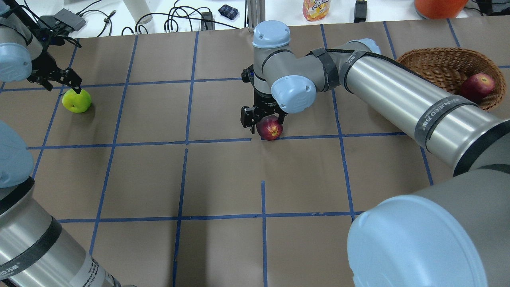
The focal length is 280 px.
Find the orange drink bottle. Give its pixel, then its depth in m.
(312, 10), 1.148 m
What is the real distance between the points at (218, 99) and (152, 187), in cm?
35.7
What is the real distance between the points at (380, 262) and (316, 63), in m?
0.385
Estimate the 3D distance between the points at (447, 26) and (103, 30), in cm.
139.7
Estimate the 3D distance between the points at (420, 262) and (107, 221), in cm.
82.8
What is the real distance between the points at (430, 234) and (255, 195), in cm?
62.8
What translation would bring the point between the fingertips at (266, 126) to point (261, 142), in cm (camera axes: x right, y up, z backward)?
-1.2, -5.0, -5.0
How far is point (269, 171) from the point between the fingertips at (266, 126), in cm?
13.6
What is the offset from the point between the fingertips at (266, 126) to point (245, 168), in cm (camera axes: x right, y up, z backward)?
-6.3, -12.8, -1.8
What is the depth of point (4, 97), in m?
1.005
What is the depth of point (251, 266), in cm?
73.0
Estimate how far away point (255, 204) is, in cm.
80.0
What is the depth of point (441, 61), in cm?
92.9
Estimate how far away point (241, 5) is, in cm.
123.9
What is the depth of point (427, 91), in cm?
37.2
